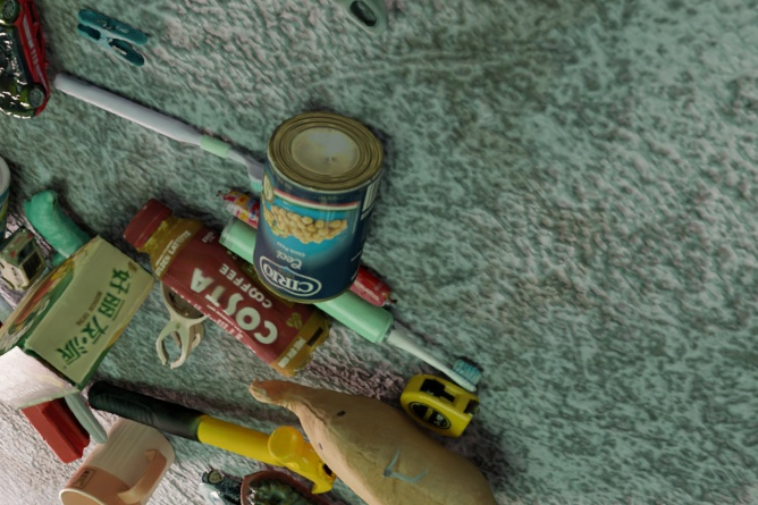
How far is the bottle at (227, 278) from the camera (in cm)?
81.7
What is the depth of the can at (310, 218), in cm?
69.1
